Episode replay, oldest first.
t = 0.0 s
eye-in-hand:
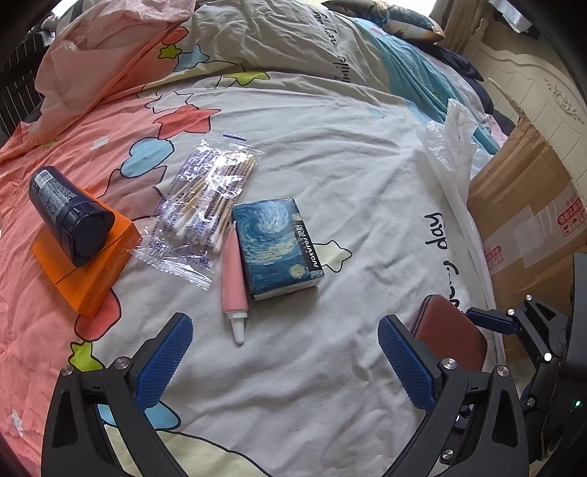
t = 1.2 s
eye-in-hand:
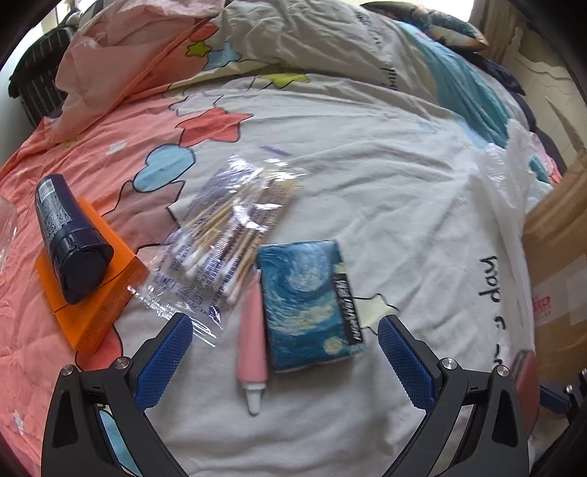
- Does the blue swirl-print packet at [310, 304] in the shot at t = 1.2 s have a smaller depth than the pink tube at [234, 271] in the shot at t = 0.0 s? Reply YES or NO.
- YES
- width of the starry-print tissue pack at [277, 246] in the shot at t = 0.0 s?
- 0.045 meters
